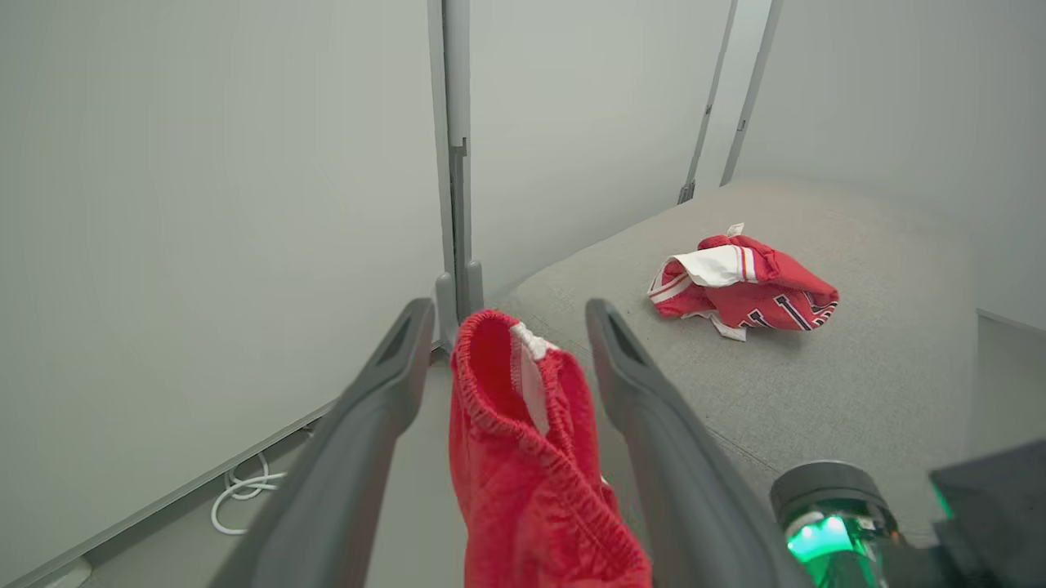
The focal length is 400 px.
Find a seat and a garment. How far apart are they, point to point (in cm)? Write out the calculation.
Seat: pixel (817, 400), depth ≈ 38.9 cm
Garment: pixel (744, 287), depth ≈ 44.5 cm
Offset in the image plane ≈ 12.1 cm
Depth offset = 44.5 - 38.9 = 5.6 cm
Distance = √(offset in the image plane² + depth offset²) = √(12.1² + 5.6²) = 13.3 cm
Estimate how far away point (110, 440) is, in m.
0.483
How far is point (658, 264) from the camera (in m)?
0.608
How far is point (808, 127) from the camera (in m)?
1.138
